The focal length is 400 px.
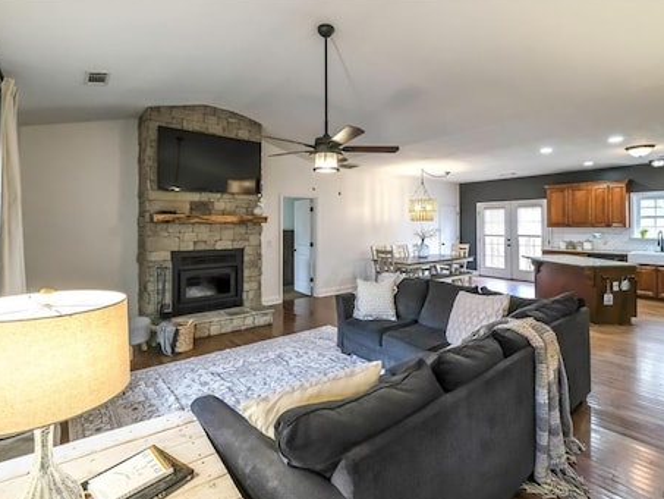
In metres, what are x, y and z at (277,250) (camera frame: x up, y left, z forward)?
(-0.02, 0.97, 7.27)

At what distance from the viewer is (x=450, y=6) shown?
264cm

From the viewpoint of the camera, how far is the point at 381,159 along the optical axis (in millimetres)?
7452

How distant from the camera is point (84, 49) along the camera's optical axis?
299 cm

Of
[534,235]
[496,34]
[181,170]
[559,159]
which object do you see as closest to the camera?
[496,34]

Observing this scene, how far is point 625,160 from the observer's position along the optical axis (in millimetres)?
7327

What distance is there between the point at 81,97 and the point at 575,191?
8847 millimetres

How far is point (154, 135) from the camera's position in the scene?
16.9 ft

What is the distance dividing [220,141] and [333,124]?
63.1 inches

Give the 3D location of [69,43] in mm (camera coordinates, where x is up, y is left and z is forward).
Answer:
(1451, 1846, 2869)

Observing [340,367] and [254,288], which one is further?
[254,288]

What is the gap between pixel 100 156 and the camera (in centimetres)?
528

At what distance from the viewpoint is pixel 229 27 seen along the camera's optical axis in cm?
298

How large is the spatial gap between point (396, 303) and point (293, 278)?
4.97 m

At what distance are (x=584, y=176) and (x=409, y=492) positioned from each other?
9.15 m

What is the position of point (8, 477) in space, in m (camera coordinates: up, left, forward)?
(-0.70, 0.99, 1.24)

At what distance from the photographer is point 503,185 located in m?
10.1

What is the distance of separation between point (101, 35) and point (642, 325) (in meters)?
6.86

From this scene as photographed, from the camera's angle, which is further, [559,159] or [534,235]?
[534,235]

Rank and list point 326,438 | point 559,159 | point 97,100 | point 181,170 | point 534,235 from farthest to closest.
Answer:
1. point 534,235
2. point 559,159
3. point 181,170
4. point 97,100
5. point 326,438

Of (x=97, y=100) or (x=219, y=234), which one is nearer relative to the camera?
(x=97, y=100)

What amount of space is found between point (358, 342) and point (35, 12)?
349 centimetres

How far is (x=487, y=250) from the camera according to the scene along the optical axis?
10.5 meters
